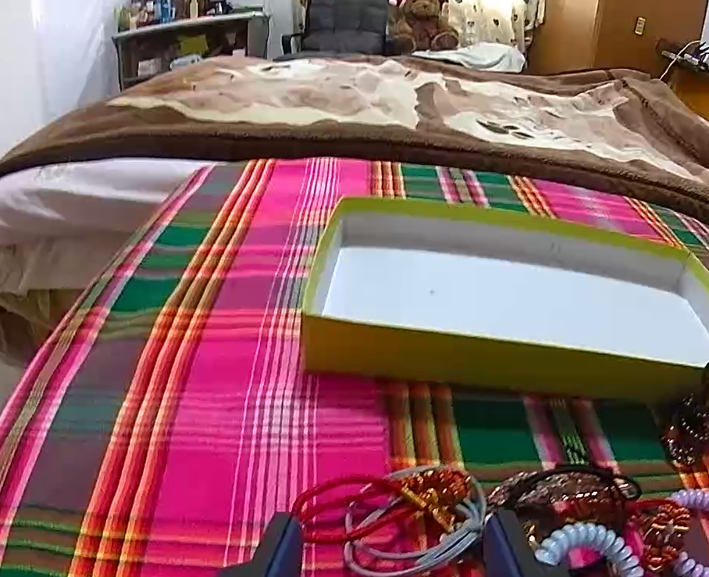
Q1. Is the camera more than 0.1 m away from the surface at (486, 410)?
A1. Yes.

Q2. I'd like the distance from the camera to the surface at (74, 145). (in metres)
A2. About 0.625 m.

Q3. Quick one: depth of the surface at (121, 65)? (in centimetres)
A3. About 213.7 cm.

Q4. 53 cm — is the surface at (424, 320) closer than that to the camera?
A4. Yes.

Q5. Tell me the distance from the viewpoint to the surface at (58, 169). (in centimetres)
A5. About 59.6 cm.

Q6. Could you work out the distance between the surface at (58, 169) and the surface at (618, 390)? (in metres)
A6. About 0.722 m.

